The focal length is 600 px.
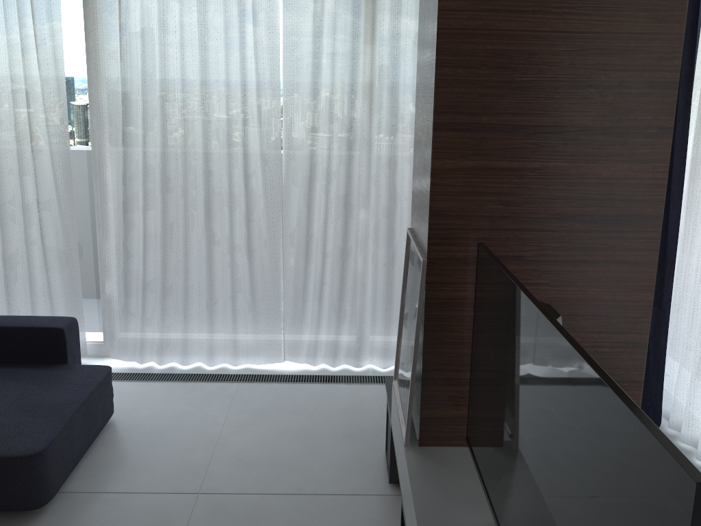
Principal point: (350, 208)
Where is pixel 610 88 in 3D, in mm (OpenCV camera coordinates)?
(844, -392, 1960)

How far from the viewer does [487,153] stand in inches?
78.5

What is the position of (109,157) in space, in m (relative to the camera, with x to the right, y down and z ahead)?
(-1.46, -0.31, 3.66)

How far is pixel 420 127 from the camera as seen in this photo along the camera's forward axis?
228cm

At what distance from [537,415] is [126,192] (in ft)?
9.70

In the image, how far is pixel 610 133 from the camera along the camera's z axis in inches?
78.2

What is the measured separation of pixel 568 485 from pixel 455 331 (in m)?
0.95

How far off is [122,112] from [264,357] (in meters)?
1.75

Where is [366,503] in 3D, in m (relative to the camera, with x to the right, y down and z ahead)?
(0.07, 1.28, 2.64)

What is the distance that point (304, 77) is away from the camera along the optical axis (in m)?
3.62

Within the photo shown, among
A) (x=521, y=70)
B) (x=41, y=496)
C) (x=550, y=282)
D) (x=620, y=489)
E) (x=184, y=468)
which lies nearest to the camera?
(x=620, y=489)

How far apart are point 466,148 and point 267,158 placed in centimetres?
191

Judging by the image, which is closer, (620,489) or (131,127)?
(620,489)

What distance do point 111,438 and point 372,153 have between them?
2112 mm

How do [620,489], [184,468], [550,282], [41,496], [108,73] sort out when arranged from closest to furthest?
[620,489], [550,282], [41,496], [184,468], [108,73]

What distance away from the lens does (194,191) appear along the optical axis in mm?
3730

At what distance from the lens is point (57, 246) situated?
383 cm

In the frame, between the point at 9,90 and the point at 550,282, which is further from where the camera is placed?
the point at 9,90

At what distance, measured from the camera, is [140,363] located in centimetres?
389

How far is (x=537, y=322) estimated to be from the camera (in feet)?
4.45

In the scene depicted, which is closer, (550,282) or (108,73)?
(550,282)

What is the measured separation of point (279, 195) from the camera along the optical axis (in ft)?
12.2

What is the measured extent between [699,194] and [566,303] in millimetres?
1418
